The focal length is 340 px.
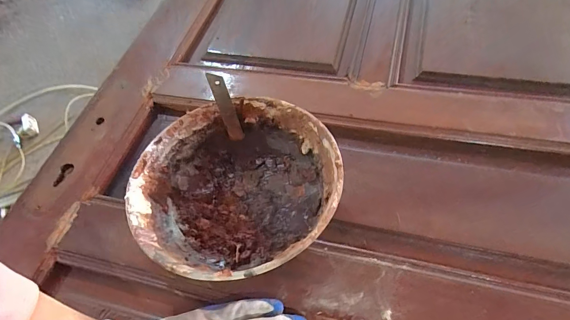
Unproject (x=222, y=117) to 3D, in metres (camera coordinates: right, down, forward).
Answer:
(-0.075, -0.051, 0.412)

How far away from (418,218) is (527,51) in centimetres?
31.0

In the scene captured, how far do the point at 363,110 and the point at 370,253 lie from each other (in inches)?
7.61

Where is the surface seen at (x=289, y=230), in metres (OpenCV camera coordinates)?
(0.004, 0.072, 0.355)

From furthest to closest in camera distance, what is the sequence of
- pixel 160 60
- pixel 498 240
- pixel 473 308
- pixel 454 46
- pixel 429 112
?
pixel 160 60, pixel 454 46, pixel 429 112, pixel 498 240, pixel 473 308

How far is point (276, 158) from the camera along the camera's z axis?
0.409 meters

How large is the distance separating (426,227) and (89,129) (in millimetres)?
473

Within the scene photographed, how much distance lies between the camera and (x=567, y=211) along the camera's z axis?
1.197ft

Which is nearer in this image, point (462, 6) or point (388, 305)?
point (388, 305)

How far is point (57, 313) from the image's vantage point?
27.4 centimetres

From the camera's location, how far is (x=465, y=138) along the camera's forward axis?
16.61 inches

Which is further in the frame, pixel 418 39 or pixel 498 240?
pixel 418 39

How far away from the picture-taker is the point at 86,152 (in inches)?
18.71

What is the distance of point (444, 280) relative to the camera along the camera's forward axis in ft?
1.104

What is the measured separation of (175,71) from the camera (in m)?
0.538

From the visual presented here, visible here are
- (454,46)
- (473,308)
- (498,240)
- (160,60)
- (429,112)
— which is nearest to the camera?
(473,308)

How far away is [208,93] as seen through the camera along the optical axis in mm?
522

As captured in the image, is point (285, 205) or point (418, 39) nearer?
point (285, 205)

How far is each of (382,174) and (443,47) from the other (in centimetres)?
24.3

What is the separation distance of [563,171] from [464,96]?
0.140m

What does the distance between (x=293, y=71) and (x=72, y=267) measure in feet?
1.268

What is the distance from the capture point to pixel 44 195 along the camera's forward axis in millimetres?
446

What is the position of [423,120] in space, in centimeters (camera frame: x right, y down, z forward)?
(17.7, -5.1, 43.9)
